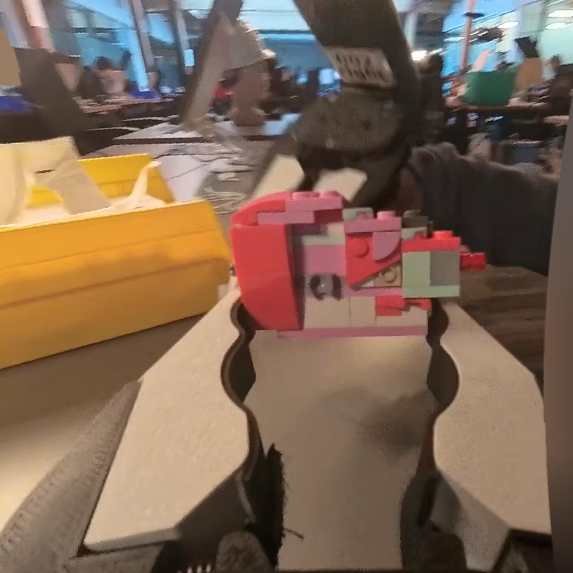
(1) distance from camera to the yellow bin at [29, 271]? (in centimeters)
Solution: 29.8 cm.
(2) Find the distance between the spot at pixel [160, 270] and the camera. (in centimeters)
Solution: 33.6 cm.
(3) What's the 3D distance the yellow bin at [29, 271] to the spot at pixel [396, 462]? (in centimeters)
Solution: 27.0 cm.
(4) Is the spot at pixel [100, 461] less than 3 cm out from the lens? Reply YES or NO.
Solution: NO.
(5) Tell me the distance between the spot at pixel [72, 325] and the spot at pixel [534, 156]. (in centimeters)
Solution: 418.6 cm.
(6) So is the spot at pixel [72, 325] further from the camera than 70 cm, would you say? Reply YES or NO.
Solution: NO.
